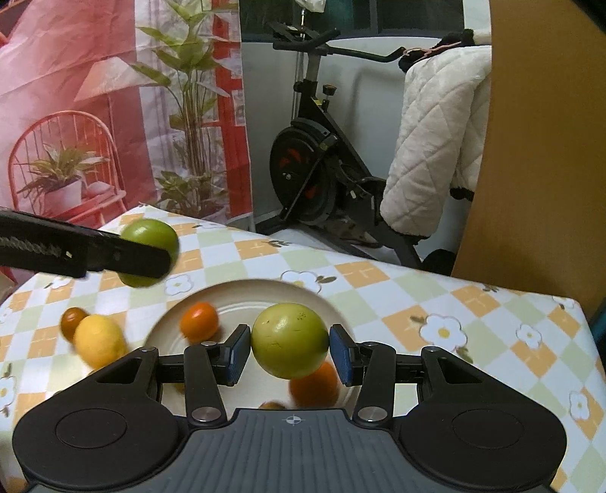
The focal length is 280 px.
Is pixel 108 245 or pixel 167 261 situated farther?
pixel 167 261

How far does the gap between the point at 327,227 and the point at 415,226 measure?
2.386 ft

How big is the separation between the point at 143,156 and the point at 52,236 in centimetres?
92.5

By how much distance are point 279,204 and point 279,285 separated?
1.368 meters

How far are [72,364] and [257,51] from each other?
1483 millimetres

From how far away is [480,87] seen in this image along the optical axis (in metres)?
0.412

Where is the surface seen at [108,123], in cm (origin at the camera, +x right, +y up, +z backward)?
(-58.8, 45.3, -68.5)

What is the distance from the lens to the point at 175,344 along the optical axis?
0.260m

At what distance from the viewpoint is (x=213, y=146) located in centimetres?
96.1

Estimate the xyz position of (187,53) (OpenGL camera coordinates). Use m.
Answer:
(-0.353, 0.718, -0.715)

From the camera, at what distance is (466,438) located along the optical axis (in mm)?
41

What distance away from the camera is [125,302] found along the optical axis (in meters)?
0.322

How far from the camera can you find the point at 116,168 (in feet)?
2.559

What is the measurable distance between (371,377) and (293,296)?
222mm

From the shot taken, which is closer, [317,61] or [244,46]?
[317,61]

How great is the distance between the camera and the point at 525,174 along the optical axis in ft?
1.011

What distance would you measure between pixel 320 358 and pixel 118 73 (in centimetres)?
98.3

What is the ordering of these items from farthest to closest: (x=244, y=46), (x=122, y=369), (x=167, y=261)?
1. (x=244, y=46)
2. (x=167, y=261)
3. (x=122, y=369)

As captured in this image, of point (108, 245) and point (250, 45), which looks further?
point (250, 45)

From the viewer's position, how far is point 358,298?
1.049 ft

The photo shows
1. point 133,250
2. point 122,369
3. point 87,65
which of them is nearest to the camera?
point 122,369

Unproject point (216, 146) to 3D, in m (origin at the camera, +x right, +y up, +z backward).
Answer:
(-0.278, 0.442, -0.968)

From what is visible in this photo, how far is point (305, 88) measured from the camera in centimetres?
99.8
